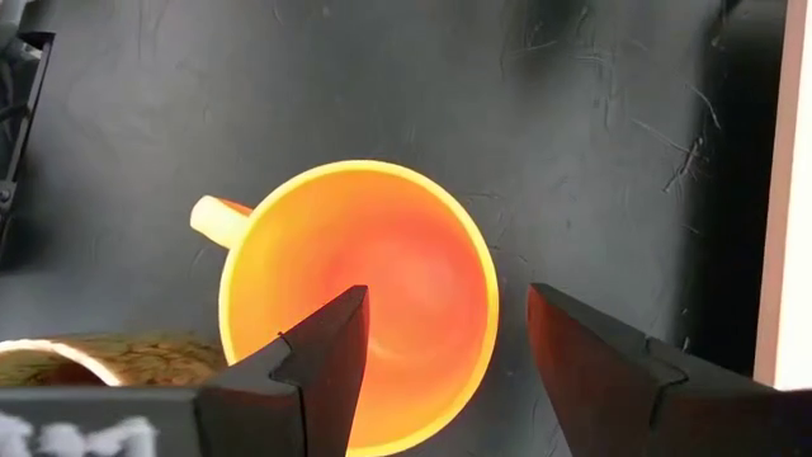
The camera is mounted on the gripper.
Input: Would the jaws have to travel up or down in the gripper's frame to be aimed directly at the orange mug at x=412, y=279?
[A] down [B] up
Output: [A]
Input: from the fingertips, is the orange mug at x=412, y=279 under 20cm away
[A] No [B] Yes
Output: [B]
